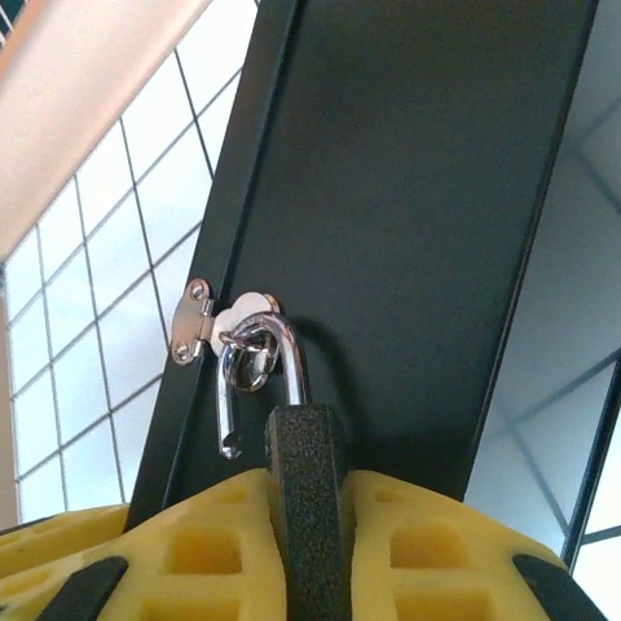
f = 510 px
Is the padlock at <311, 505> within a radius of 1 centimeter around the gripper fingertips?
no
